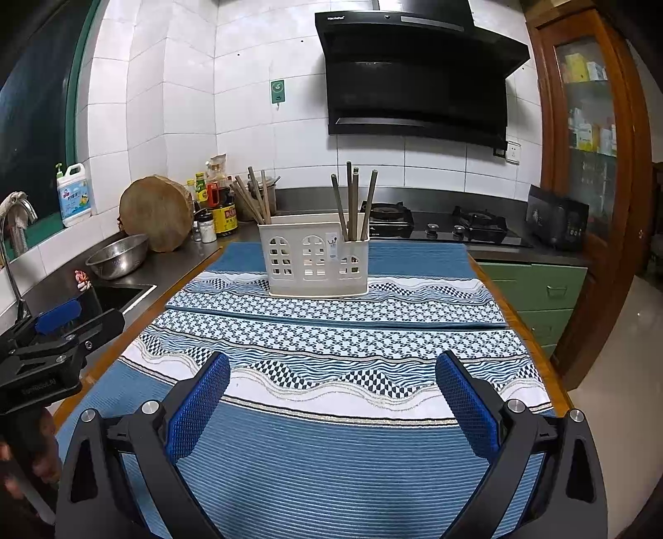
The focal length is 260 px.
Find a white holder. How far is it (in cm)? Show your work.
Position in the image: (316, 258)
Edge pixels: (263, 255), (368, 258)
Apparent span = √((368 - 263)² + (258 - 255)²) = 105 px
Physical span ≈ 19.0 cm
Distance from the camera = focal length · physical span / apparent span = 260 · 19.0 / 105 = 47.0 cm
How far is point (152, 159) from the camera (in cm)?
79.7
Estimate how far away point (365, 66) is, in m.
0.834
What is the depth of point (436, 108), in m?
0.895
